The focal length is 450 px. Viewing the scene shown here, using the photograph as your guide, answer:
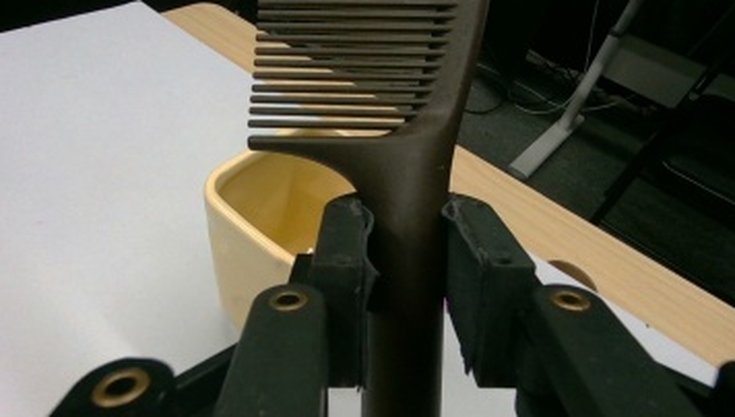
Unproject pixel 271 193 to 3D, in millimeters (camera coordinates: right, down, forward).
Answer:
(-52, -8, 245)

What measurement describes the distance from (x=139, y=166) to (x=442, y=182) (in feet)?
1.032

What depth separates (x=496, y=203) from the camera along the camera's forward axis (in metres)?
0.405

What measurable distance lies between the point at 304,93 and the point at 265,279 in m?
0.114

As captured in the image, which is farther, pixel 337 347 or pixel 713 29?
pixel 713 29

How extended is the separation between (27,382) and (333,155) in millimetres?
239

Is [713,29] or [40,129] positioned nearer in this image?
[40,129]

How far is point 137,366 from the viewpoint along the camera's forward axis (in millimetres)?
61

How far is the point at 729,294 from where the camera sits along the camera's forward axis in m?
1.200

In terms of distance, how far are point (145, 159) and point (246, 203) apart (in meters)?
0.168

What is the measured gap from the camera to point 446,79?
0.094 metres

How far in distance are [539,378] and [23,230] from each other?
33.6 centimetres

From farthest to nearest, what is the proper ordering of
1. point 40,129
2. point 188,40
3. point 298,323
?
point 188,40
point 40,129
point 298,323

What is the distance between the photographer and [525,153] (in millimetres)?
1467

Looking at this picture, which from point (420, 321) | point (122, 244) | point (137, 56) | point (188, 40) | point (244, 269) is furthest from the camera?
point (188, 40)

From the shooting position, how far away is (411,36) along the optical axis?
9.4cm

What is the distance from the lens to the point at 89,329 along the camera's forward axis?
10.03 inches

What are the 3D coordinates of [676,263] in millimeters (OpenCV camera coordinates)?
(865, 153, 1251)

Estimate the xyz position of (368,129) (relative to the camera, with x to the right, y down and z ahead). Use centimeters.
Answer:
(0.0, -1.7, 9.6)

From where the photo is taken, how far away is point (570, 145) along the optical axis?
1.570 metres

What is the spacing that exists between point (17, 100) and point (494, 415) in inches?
17.19

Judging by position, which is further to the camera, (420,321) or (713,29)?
(713,29)

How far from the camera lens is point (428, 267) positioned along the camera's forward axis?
9.4 cm
